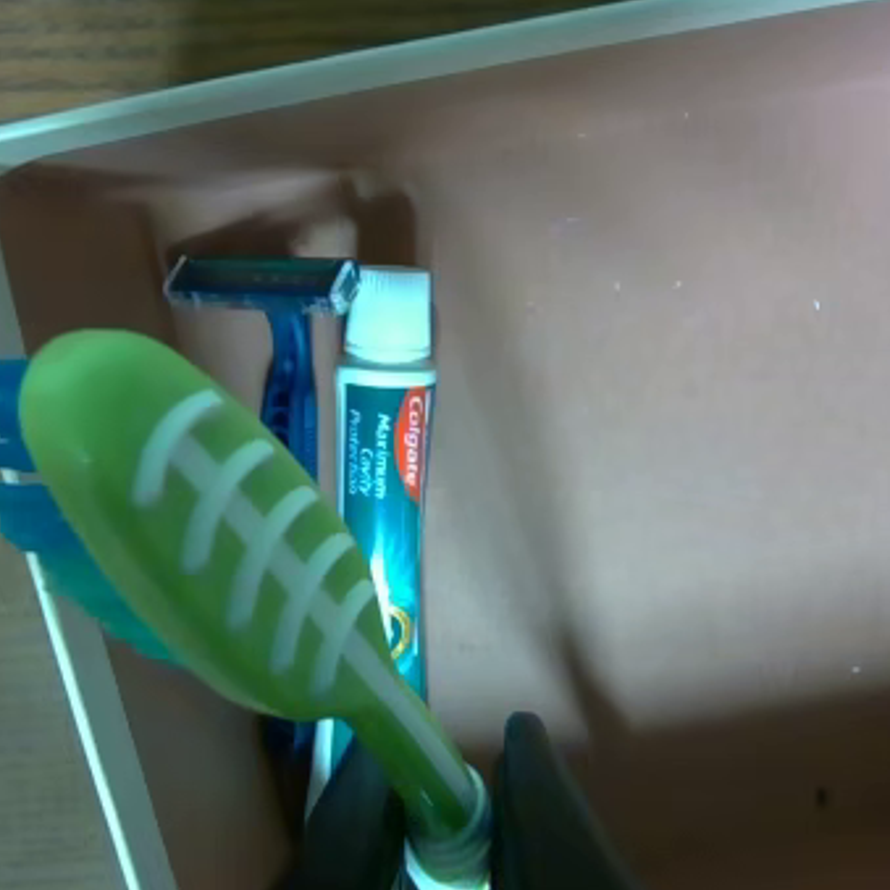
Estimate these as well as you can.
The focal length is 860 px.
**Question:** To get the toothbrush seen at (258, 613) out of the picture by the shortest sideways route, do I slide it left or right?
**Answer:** left

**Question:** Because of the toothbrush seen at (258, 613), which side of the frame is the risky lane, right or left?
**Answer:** left

